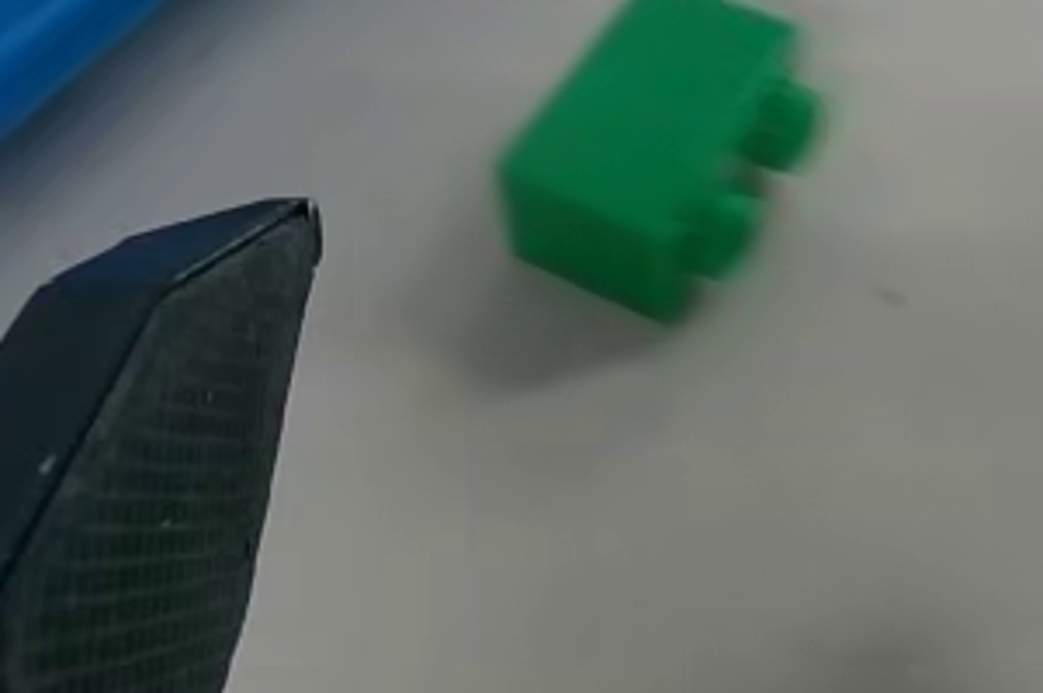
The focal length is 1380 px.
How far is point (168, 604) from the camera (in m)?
0.072
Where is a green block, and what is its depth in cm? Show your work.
Pixel: (635, 168)
Edges: (580, 283), (741, 4)
Size in pixels = √((741 - 580)² + (283 - 4)²) = 322 px
Actual size ≈ 3.4 cm
Depth = focal length × actual size / size in pixels = 1380 × 3.4 / 322 = 14.6 cm
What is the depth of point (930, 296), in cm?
13.8
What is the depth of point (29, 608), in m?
0.059
